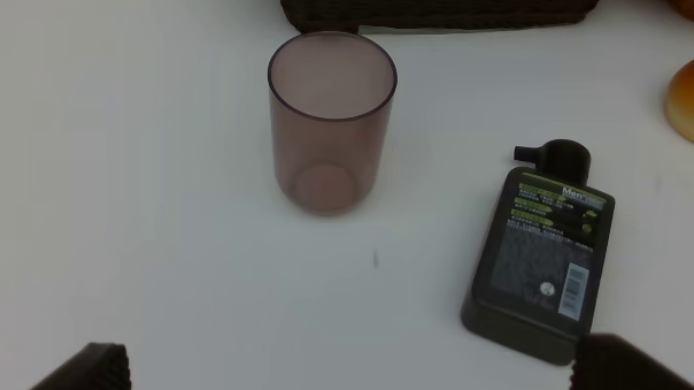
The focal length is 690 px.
The forward distance from the fingertips along the tool axis to the cup is 23.7 cm.
The left-right offset of the cup with respect to the end effector is 0.3 cm left.
